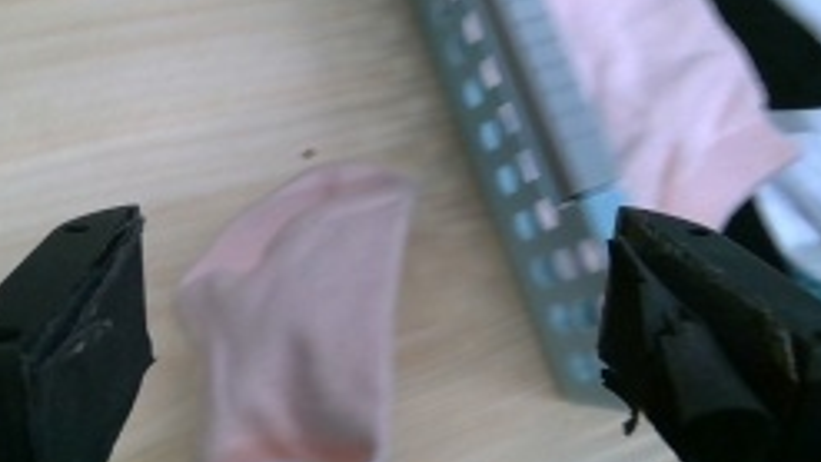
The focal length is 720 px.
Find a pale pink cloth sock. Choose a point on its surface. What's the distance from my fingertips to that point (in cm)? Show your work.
Where the fingertips would meet: pixel (377, 267), depth ~ 11.4 cm
Pale pink cloth sock: pixel (287, 294), depth ~ 23.0 cm
Ahead = object depth - fingertip depth = 23.0 - 11.4 = 11.6 cm
Right of the fingertips ~ -1.9 cm
Down from the fingertips ~ 1.6 cm
Straight-line distance = sqrt(ahead**2 + right**2 + down**2) = sqrt(11.6**2 + (-1.9)**2 + 1.6**2) = 11.9 cm
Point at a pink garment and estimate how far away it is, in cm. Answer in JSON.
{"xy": [659, 61], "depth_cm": 23.8}
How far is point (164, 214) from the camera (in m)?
0.230
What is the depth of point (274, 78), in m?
0.245
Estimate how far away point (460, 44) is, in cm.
22.6
